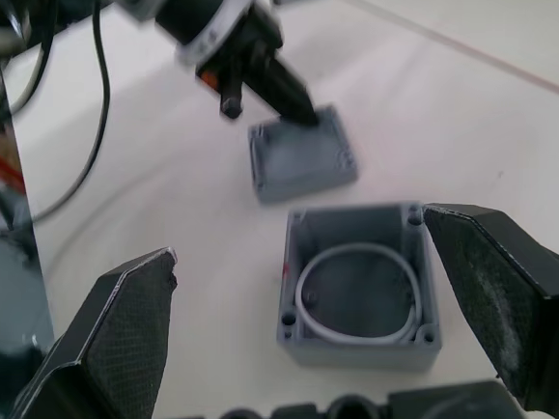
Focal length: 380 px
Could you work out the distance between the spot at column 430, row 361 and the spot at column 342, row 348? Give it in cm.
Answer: ~4.4 cm.
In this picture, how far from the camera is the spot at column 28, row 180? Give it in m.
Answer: ~0.314 m.
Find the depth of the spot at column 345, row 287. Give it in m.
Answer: ~0.196 m.
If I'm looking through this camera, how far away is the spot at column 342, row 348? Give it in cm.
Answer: ~15.7 cm.
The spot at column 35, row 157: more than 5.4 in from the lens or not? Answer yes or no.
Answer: Yes.
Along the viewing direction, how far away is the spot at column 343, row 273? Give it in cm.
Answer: ~20.0 cm.
